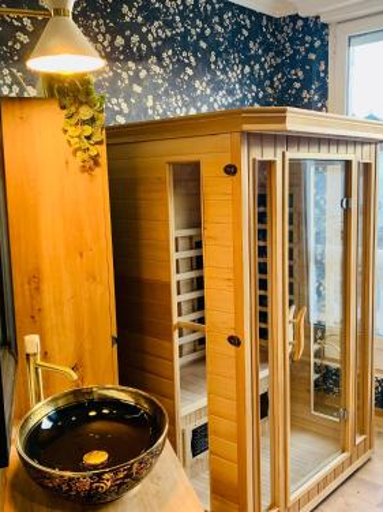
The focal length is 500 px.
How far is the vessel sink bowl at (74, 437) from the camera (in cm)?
118.8
